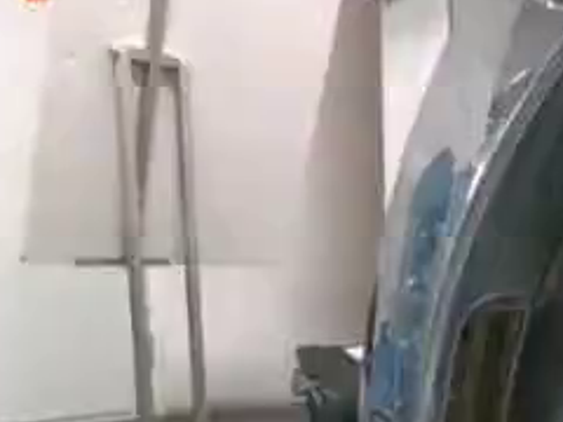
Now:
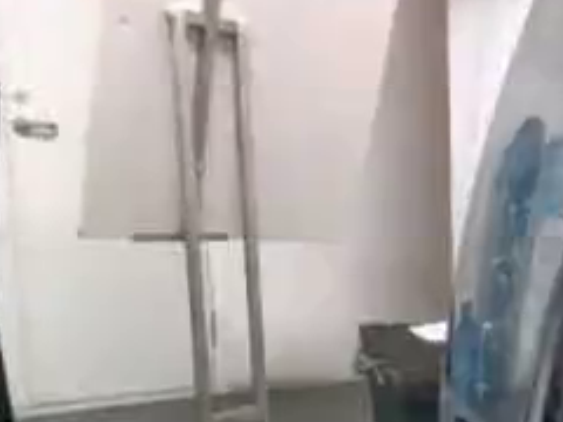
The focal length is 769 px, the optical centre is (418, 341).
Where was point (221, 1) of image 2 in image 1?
[164, 38]
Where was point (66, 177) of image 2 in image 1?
[4, 201]
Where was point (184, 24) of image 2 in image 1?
[128, 60]
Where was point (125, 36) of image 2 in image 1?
[70, 70]
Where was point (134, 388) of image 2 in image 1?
[70, 411]
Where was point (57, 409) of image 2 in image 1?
out of view
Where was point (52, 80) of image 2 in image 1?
out of view
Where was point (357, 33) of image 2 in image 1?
[294, 69]
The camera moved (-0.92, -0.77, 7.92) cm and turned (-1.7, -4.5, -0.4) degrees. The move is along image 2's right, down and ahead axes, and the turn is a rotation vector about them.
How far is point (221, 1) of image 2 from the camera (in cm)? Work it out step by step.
Same point in image 1: (164, 38)
Lens distortion: small
Corrected for the turn = (164, 38) rotated by (1.7, 4.5, 0.4) degrees = (229, 17)
Shift in y = 17 - 1 = 16 px
Pixels from centre = 17 - 341 = -324 px
Depth = (focal length × move down - pixels from centre × move ahead) / shift = (769 × (-0.77) - (-324) × 7.92) / 16 = (-592.13 - (-2566.08)) / 16 = 1973.95 / 16 = 123.4 cm
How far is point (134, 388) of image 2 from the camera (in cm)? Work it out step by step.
Same point in image 1: (70, 411)
Lens distortion: small
Corrected for the turn = (70, 411) rotated by (1.7, 4.5, 0.4) degrees = (141, 384)
Shift in x = 141 - 134 = 7 px, too small to triangulate
Estimated depth ≈ 303.6 cm
